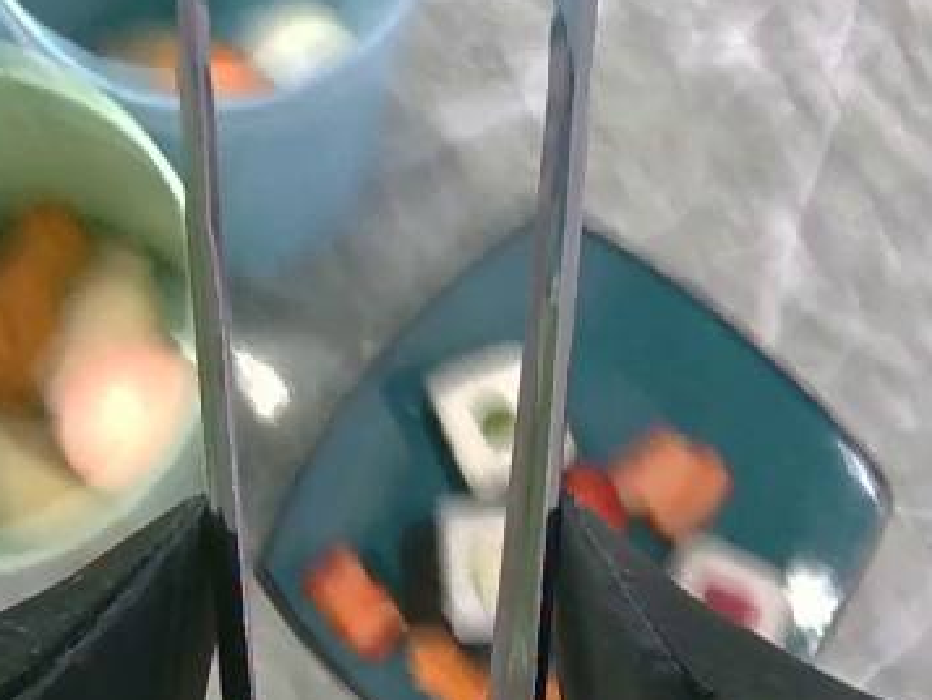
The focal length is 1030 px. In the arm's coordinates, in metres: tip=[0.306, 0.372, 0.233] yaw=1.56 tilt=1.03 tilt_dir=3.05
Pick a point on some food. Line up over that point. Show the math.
Food: pixel (356, 604)
Going straight down, the gripper lands at: (336, 542)
Error right in the image ≈ 0.006 m
Error up in the image ≈ -0.020 m
Image right, in the arm's axes = (cos(yaw), sin(yaw)) = (cos(1.56), sin(1.56)) = (0.011, 1.000)
Image up, in the arm's axes = (-sin(yaw), cos(yaw)) = (-1.000, 0.011)
Move = error right * image right + error up * image up = 0.006 * (0.011, 1.000) + (-0.020) * (-1.000, 0.011) = (0.020, 0.006) m
Target = tip + move = (0.306, 0.372) + (0.020, 0.006) = (0.326, 0.378) m
Distance to move = sqrt(0.020^2 + 0.006^2) = 0.021 m
Lined up before the move (within 0.02 m)? 0.021 >= 0.02, so no
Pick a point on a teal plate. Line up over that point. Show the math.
Teal plate: pixel (656, 356)
Going straight down, the gripper lands at: (336, 542)
Error right in the image ≈ 0.115 m
Error up in the image ≈ 0.066 m
Image right, in the arm's axes = (cos(yaw), sin(yaw)) = (cos(1.56), sin(1.56)) = (0.011, 1.000)
Image up, in the arm's axes = (-sin(yaw), cos(yaw)) = (-1.000, 0.011)
Move = error right * image right + error up * image up = 0.115 * (0.011, 1.000) + 0.066 * (-1.000, 0.011) = (-0.065, 0.116) m
Target = tip + move = (0.306, 0.372) + (-0.065, 0.116) = (0.241, 0.488) m
Distance to move = sqrt((-0.065)^2 + 0.116^2) = 0.133 m
Lined up before the move (within 0.02 m)? 0.133 >= 0.02, so no
